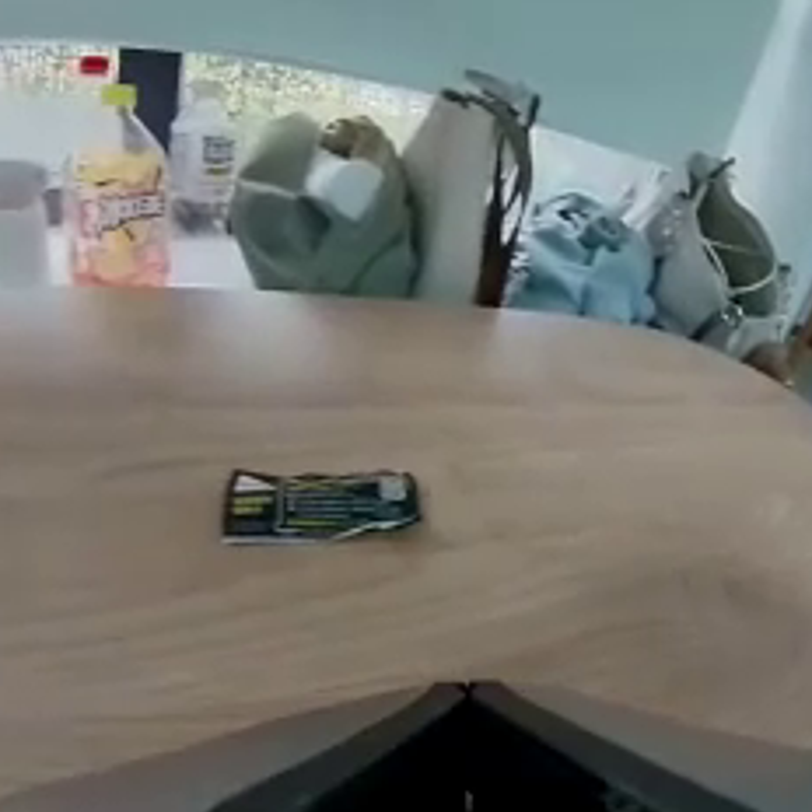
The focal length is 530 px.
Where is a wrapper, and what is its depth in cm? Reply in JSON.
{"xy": [316, 505], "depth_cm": 22.5}
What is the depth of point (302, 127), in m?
0.554
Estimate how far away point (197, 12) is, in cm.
44.7
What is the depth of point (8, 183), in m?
0.363
